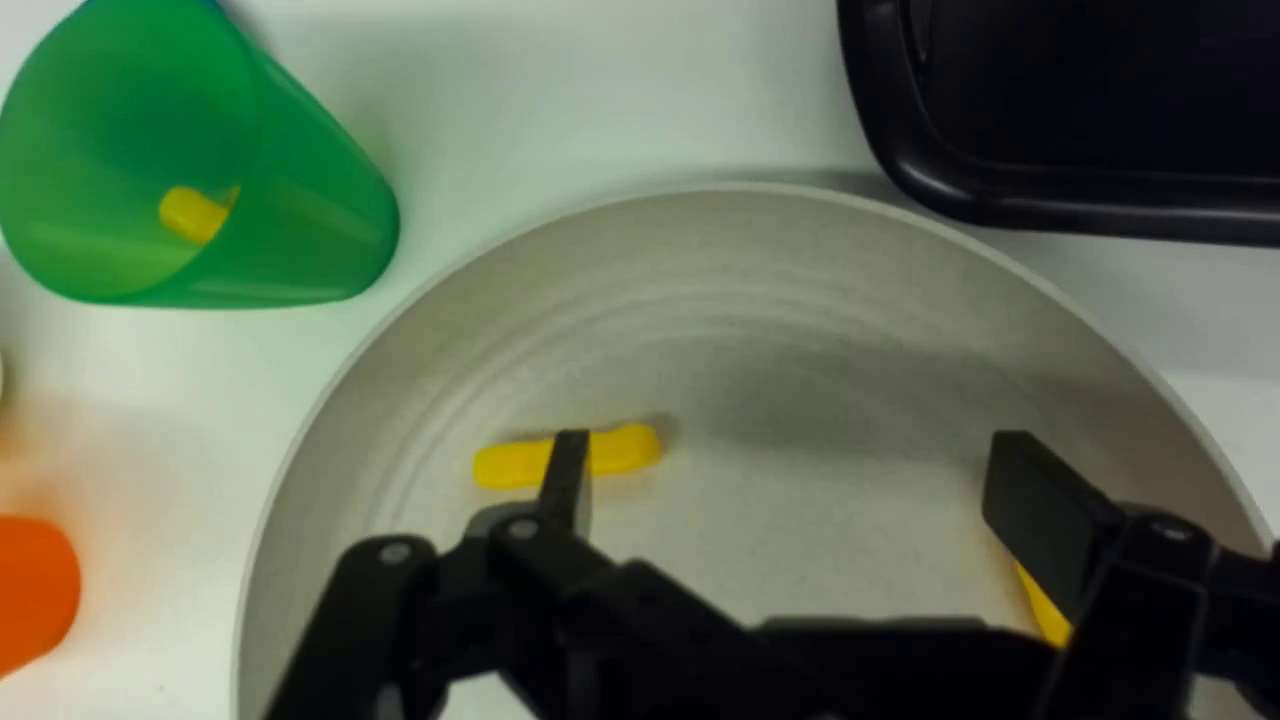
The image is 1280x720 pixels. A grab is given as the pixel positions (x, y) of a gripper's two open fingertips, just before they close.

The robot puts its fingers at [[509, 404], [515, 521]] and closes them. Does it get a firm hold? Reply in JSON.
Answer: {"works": true}

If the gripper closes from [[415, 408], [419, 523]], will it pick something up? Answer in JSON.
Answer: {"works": false, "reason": "misses"}

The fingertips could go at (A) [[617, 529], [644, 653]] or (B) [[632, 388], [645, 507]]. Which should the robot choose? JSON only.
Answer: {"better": "B", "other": "misses"}

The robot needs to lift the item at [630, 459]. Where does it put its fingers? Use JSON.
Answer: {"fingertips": [[627, 389], [644, 507]]}

